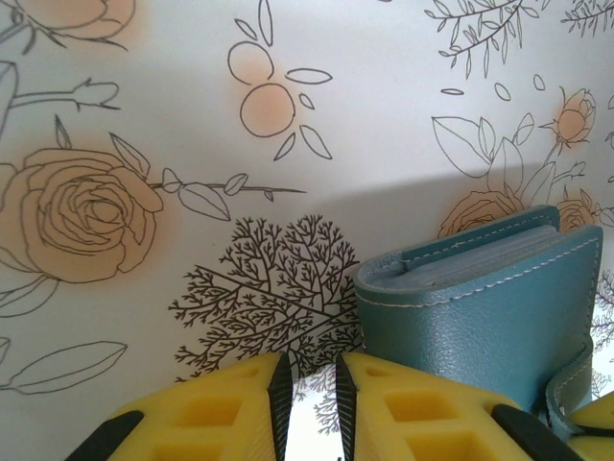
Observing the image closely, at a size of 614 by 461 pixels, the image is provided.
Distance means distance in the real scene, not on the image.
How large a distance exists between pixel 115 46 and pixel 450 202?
0.089 meters

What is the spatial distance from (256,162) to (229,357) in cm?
4.6

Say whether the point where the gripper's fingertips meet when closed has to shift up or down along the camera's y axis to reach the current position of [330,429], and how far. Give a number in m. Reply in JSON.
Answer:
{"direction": "down", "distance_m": 0.021}

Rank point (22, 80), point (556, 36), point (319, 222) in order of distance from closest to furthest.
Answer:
point (22, 80), point (319, 222), point (556, 36)

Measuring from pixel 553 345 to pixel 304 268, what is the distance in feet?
0.220

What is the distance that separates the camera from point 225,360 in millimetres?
87

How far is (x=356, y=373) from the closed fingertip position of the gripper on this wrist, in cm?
1.8

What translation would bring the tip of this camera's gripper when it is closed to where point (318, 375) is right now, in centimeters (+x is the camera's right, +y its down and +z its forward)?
(0.0, 0.4, 0.4)

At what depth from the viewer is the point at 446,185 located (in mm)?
105

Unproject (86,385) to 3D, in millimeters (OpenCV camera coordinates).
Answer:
(-46, 32, 76)

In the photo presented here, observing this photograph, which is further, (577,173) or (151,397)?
(577,173)

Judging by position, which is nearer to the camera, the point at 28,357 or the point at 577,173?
the point at 28,357

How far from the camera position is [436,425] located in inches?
2.30

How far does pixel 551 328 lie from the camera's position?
0.093 meters

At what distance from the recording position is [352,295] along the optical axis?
0.323 feet

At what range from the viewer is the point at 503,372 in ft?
0.288

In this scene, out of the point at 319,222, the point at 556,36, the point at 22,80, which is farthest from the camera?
the point at 556,36

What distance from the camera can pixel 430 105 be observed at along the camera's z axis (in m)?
0.099

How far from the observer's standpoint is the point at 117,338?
77 mm

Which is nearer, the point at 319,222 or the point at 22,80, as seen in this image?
the point at 22,80

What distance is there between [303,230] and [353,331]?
0.032 metres

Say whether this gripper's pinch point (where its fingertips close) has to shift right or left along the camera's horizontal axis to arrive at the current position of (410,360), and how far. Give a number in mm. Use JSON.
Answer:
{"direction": "right", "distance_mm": 20}

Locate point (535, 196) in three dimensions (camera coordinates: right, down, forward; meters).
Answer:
(0.073, -0.011, 0.120)

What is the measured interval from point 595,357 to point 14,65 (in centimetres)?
20.3

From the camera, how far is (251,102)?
0.080 metres

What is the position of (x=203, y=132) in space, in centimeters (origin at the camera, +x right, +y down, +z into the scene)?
(-2.2, -2.1, 7.7)

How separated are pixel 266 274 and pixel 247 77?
4.4 centimetres
